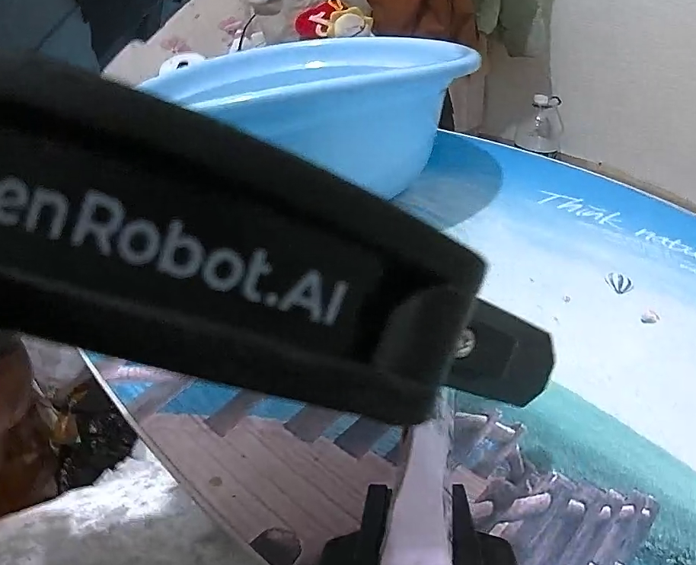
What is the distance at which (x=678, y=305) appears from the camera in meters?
0.202

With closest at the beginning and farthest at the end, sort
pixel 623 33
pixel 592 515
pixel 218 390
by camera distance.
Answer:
pixel 592 515 < pixel 218 390 < pixel 623 33

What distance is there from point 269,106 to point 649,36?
151.2 cm

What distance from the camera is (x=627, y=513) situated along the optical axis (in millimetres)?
117

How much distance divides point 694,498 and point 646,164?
62.37 inches

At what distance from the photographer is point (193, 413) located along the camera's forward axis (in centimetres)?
17.4

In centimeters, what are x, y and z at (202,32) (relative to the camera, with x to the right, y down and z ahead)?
(-46.1, -78.3, 123.8)

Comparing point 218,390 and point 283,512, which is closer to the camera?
point 283,512

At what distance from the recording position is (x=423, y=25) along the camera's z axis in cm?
103.4

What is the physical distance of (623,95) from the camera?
1.278 m

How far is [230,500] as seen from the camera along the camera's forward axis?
140 mm

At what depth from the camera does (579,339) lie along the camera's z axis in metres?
0.187

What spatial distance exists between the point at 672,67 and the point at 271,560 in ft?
5.303

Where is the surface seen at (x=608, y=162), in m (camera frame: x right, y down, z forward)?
(0.894, -0.469, 1.441)

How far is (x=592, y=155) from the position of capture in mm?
1477

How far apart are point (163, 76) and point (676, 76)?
1.469m

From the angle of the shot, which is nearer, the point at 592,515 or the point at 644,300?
the point at 592,515

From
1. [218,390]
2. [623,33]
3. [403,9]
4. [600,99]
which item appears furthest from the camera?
[600,99]

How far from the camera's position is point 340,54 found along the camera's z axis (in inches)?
14.87

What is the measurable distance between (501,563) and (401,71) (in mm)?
188

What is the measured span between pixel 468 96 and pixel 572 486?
1.684 meters

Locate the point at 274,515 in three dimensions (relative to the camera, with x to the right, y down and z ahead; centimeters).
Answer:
(-2.5, 7.3, 13.4)
